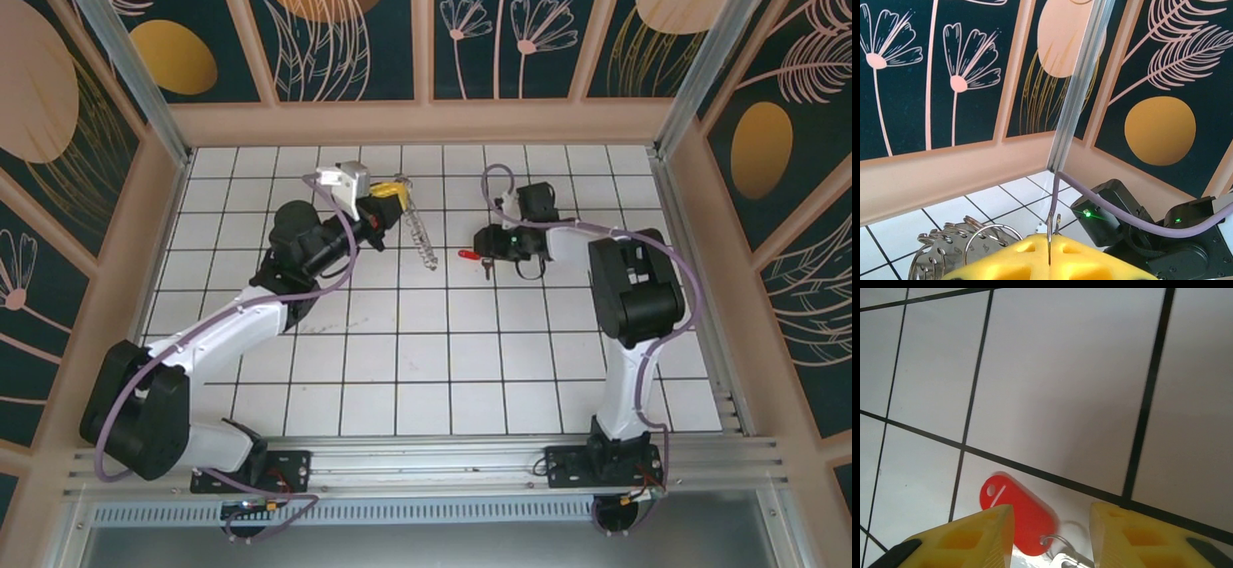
Is point <1134, 172> in front of point <1203, 53>, as seen from the camera? Answer yes or no.
=> No
Point <928, 157> and point <975, 180>: which is further from the camera? Tell me briefly.
=> For point <928, 157> versus point <975, 180>, the deeper object is point <975, 180>.
Find the distance between point <882, 182> and the camera. Tell me briefly.
=> Relative to the camera, point <882, 182> sits at a depth of 48.9 centimeters.
Find the real distance, not the image one, between point <975, 180> and point <1134, 172>. Tell me briefly.
=> The direct distance between point <975, 180> and point <1134, 172> works out to 42.5 centimeters.
